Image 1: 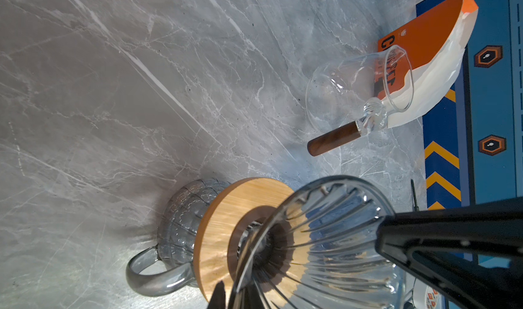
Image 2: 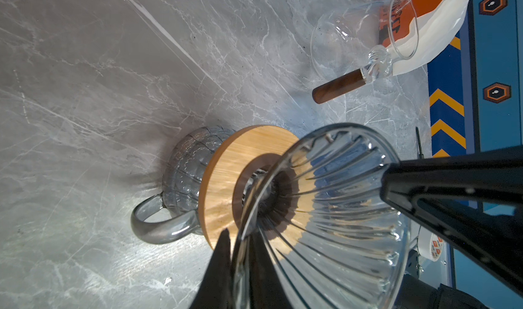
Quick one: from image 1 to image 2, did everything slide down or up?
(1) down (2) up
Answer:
(2)
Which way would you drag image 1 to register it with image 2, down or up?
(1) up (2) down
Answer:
(1)
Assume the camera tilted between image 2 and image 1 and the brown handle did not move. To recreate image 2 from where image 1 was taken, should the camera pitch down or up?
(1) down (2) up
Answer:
(1)
